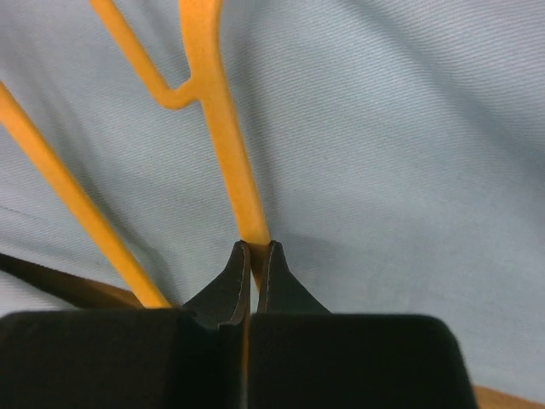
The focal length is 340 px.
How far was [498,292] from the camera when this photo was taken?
0.152 metres

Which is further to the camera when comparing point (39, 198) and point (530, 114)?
point (39, 198)

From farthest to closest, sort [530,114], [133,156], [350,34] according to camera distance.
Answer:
[133,156] > [350,34] > [530,114]

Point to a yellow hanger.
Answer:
(230, 153)

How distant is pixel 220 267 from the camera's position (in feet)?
0.546

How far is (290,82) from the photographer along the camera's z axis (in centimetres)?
14.6

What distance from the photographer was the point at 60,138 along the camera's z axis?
0.530 feet

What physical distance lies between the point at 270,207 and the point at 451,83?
0.297 feet

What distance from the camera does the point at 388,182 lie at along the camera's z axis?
14.9 centimetres

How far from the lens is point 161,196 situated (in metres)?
0.161

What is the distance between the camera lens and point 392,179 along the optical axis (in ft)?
0.488

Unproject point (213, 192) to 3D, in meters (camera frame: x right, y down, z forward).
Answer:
(-0.029, -0.006, 0.158)

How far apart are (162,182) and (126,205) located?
22 millimetres

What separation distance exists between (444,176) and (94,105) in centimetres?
16.4

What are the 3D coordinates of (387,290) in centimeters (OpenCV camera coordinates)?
(5.3, 4.0, 15.9)

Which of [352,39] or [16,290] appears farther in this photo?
[16,290]

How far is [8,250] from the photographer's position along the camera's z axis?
0.173 m

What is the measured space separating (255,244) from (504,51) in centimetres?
11.2
